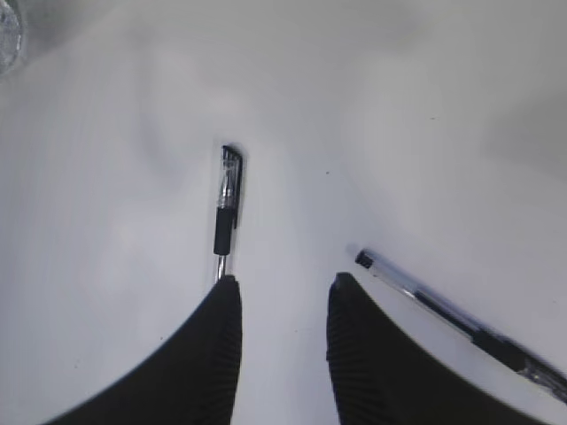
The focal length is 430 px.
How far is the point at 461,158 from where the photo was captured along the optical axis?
0.819 feet

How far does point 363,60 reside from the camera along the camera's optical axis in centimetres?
24.9

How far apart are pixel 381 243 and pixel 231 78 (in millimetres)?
134

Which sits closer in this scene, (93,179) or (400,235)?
(400,235)

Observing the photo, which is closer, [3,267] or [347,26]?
[347,26]

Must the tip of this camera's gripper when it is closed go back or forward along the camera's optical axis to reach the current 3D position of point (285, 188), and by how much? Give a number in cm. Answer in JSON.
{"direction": "forward", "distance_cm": 14.5}

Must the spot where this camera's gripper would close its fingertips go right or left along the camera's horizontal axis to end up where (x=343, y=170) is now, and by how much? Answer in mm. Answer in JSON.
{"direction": "right", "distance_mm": 36}

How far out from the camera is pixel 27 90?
281mm

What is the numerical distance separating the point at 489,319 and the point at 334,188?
0.396ft

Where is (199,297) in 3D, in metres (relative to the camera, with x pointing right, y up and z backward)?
(-0.056, -0.067, -0.285)

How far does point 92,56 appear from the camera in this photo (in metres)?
0.27

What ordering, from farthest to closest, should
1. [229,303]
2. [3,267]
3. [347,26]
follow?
[3,267]
[347,26]
[229,303]

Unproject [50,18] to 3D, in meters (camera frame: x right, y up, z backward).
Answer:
(-0.145, 0.110, -0.272)

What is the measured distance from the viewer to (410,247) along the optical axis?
0.26 metres

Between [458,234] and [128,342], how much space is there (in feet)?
0.74

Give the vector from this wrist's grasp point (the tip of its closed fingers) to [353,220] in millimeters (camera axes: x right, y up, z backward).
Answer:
(42, 11, -142)

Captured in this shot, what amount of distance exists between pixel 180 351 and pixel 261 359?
220 mm

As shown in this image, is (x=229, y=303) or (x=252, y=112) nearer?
(x=229, y=303)

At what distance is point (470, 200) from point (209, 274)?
0.544ft

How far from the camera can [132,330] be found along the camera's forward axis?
0.30 metres

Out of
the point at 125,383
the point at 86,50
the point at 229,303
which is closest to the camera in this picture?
the point at 125,383

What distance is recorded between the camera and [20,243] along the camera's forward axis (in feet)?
0.98

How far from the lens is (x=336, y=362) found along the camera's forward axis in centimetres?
10.6

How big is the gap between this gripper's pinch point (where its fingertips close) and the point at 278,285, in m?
0.16

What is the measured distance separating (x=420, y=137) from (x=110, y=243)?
0.21 m

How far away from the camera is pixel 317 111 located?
257 millimetres

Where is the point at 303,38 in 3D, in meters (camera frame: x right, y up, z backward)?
(0.010, 0.091, -0.252)
